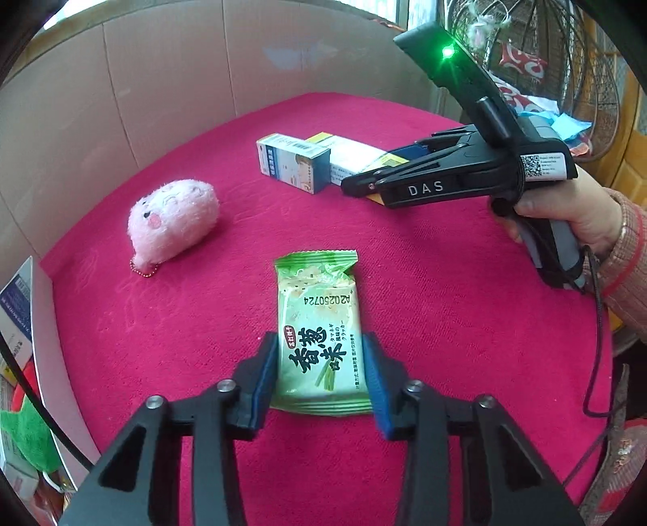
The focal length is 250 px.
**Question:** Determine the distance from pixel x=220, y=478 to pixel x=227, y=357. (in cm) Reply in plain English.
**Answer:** It comes to 8.9 centimeters.

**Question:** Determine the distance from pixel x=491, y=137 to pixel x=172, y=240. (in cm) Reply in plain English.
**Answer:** It comes to 22.6 centimeters.

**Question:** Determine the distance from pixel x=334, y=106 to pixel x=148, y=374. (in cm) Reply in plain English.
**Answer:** It comes to 49.1 centimeters.

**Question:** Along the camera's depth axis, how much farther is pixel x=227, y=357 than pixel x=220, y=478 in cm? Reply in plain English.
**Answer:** by 8.5 centimeters

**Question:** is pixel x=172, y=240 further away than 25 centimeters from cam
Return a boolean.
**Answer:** False

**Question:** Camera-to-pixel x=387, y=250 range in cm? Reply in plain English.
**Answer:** Somewhere near 17.1 centimeters.

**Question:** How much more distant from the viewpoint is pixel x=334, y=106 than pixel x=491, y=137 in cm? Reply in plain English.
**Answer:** It's 29.2 centimeters farther away.

